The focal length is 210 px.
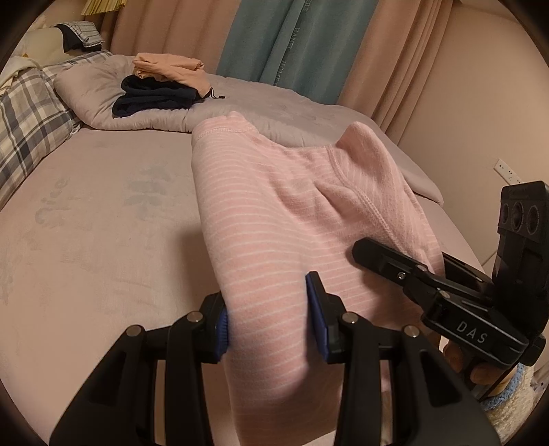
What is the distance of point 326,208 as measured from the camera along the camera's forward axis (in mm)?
165

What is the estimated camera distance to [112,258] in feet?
0.640

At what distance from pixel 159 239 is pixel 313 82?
1.327 m

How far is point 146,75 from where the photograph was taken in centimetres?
37.0

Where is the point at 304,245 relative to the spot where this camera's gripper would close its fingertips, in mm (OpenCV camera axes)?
(22, -21, 13)

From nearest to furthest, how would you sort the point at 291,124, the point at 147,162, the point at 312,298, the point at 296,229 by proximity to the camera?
the point at 312,298
the point at 296,229
the point at 147,162
the point at 291,124

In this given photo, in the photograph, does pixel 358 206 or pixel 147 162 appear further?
pixel 147 162

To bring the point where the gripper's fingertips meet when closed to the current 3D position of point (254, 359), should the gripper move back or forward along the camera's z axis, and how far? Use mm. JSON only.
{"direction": "back", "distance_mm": 47}

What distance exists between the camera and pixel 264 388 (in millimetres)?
78

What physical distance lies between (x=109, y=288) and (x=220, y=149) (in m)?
0.189

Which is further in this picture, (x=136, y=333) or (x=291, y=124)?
(x=291, y=124)

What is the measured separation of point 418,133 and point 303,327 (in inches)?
63.50

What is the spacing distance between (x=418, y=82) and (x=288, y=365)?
69.58 inches

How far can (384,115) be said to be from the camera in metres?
1.215

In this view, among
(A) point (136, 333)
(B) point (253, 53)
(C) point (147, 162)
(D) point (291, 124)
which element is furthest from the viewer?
(B) point (253, 53)

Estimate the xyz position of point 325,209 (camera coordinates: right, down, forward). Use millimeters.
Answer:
(42, -13, 165)

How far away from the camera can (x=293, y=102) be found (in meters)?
0.834

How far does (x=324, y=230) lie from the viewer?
0.162 meters

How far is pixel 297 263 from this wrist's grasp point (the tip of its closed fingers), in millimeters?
21

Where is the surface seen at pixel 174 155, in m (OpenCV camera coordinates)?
(-0.209, -0.148, 0.394)

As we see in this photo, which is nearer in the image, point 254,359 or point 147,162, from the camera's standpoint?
point 254,359

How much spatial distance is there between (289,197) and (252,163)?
0.038 metres

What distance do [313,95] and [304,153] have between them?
4.095 feet

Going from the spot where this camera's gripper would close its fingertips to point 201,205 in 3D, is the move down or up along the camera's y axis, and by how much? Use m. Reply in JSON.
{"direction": "up", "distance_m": 0.047}

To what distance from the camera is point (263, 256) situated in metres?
0.107

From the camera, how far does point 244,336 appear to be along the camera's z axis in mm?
87

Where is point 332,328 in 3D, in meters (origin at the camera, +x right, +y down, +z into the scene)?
(0.024, 0.041, 0.075)
